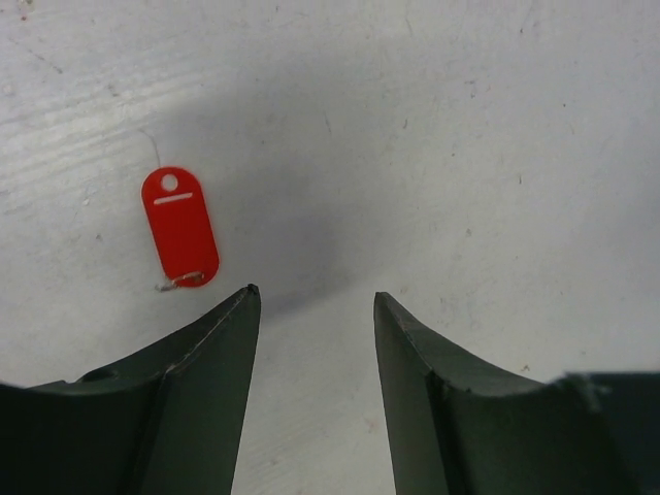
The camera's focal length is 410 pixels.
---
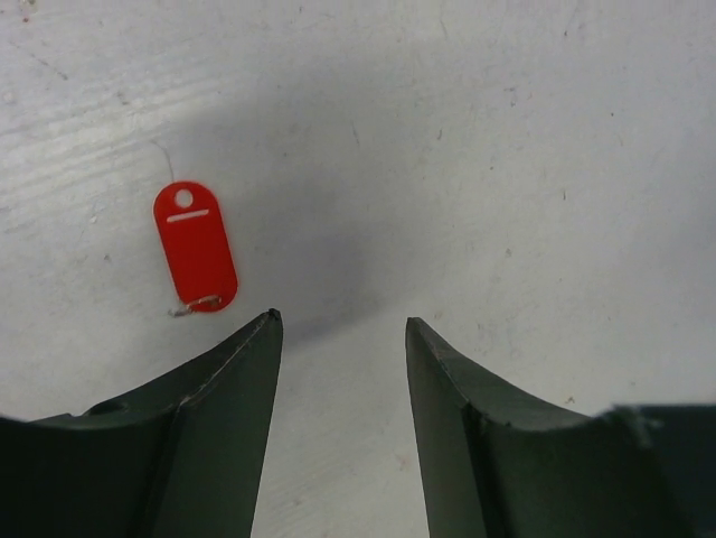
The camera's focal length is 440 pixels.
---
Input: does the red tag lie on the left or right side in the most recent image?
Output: left
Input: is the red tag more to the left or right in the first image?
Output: left
